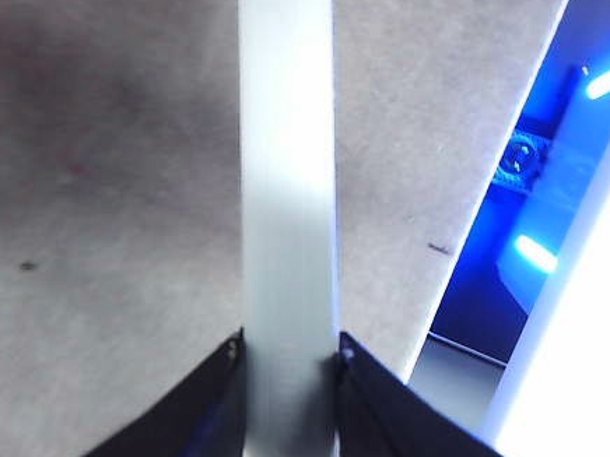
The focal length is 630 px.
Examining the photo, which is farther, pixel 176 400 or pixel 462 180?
pixel 462 180

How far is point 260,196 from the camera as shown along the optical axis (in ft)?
0.374

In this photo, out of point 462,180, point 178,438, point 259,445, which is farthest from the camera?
point 462,180

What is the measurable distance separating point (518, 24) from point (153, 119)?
0.137 m

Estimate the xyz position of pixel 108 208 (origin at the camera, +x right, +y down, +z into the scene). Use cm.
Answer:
(-7.6, -0.8, 24.4)

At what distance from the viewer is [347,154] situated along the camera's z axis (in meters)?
0.236

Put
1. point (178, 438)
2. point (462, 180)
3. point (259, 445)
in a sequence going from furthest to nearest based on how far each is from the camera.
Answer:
1. point (462, 180)
2. point (259, 445)
3. point (178, 438)

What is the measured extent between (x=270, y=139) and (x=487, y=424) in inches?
7.32

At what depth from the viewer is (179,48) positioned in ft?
0.775

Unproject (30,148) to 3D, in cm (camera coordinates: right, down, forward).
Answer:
(-10.6, -3.1, 24.3)

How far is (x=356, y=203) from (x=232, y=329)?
0.068m

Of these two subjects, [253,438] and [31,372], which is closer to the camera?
[253,438]

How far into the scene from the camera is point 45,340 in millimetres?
250

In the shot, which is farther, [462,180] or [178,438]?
[462,180]

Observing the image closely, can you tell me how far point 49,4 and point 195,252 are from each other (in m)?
0.108

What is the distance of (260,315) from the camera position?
11.6 centimetres

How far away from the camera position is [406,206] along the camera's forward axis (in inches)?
9.32

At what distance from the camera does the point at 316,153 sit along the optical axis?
0.114m

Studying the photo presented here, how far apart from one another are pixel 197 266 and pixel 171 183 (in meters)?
0.033

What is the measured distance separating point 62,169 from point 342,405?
0.172 meters

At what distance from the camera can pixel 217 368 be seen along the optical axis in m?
0.112

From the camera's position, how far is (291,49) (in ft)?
0.368

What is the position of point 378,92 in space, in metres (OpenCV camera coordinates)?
(0.027, -0.050, 0.234)
